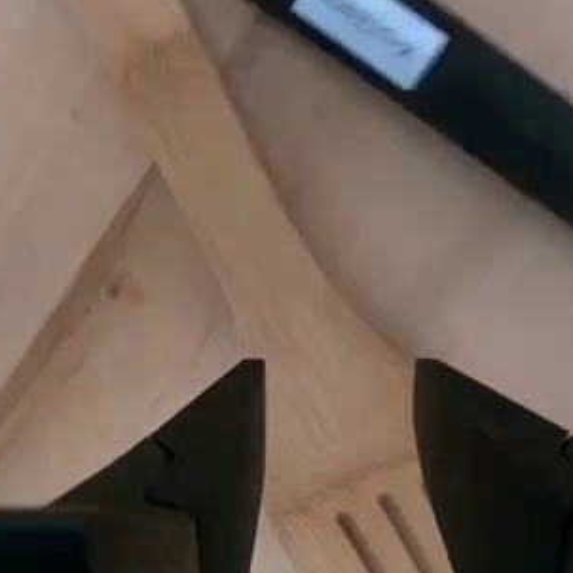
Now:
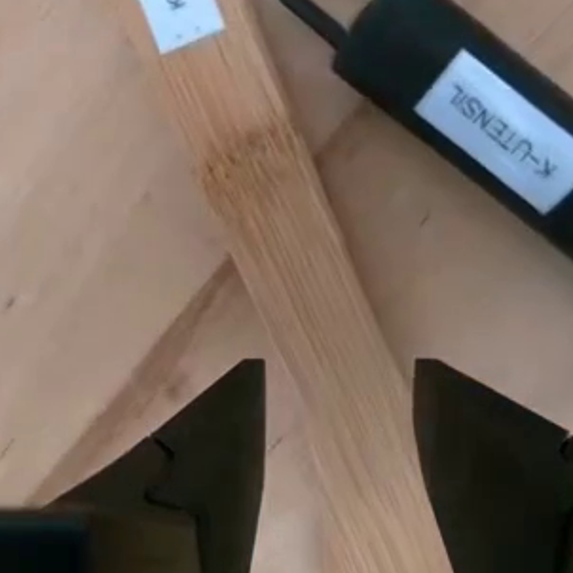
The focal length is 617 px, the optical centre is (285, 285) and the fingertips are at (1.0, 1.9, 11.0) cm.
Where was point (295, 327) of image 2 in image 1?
[219, 228]
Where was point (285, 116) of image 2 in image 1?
[187, 26]
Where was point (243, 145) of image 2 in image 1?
[152, 51]
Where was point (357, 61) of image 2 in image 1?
out of view
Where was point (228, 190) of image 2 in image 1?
[145, 96]
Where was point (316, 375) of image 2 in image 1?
[242, 273]
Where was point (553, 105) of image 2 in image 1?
out of view
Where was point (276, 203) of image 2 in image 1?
[187, 105]
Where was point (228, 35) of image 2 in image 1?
out of view
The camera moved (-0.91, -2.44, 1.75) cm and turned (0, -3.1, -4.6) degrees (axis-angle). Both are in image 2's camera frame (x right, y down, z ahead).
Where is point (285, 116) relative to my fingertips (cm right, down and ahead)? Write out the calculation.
Match in image 1: (187, 26)
Lens distortion: small
Corrected for the turn = (187, 26) rotated by (0, 3.1, 4.6) degrees = (242, 22)
Disparity in y = 22 - 116 = -94 px
Pixels from centre = 22 - 285 = -263 px
Depth = (focal length * move down - pixels from centre * move ahead) / disparity = (617 * (-2.44) - (-263) * 1.75) / (-94) = (-1505.48 - (-460.25)) / (-94) = -1045.23 / (-94) = 11.1 cm
Right of the camera = (x - centre x) * depth / focal length = (285 - 285) * 11.1 / 617 = 0.0 cm
Down from the camera = (y - centre y) * depth / focal length = (116 - 285) * 11.1 / 617 = -3.0 cm
Offset = (right, down, depth) - fingertips = (0.0, -3.0, 11.1) - (1.0, 1.9, 11.0) = (-1.0, -4.9, 0.1) cm
Between the fingers? no
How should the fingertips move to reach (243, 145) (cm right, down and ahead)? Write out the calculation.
Match in image 1: (152, 51)
Lens distortion: small
Corrected for the turn = (152, 51) rotated by (0, 3.1, 4.6) degrees = (205, 45)
Disparity in y = 45 - 145 = -100 px
Pixels from centre = 45 - 285 = -240 px
Depth = (focal length * move down - pixels from centre * move ahead) / disparity = (617 * (-2.44) - (-240) * 1.75) / (-100) = (-1505.48 - (-420)) / (-100) = -1085.48 / (-100) = 10.9 cm
Right of the camera = (x - centre x) * depth / focal length = (243 - 285) * 10.9 / 617 = -0.7 cm
Down from the camera = (y - centre y) * depth / focal length = (145 - 285) * 10.9 / 617 = -2.5 cm
Offset = (right, down, depth) - fingertips = (-0.7, -2.5, 10.9) - (1.0, 1.9, 11.0) = (-1.7, -4.4, -0.1) cm
Between the fingers? no
